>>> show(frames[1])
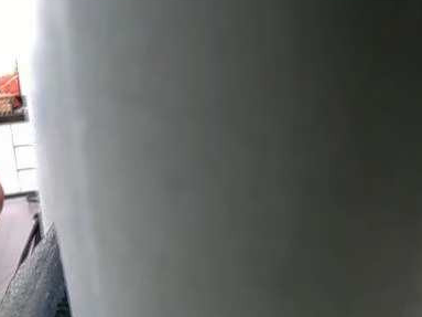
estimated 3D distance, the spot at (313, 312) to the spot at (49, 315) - 3.7 cm.
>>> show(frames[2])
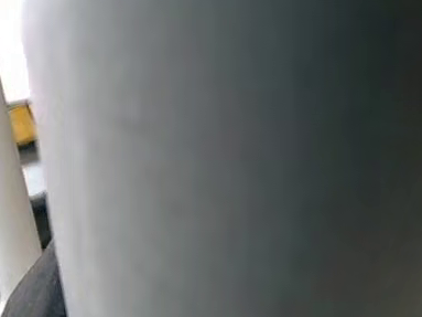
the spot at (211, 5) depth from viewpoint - 4.3 cm.
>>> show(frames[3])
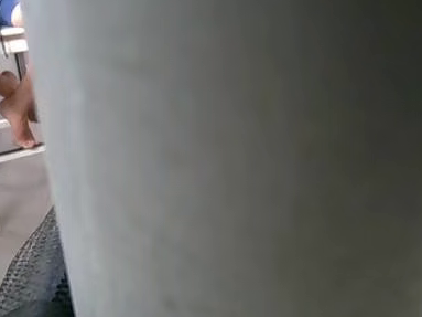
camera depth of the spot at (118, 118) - 5.0 cm.
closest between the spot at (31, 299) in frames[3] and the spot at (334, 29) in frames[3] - The spot at (334, 29) in frames[3].
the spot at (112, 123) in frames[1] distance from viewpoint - 4.9 cm.
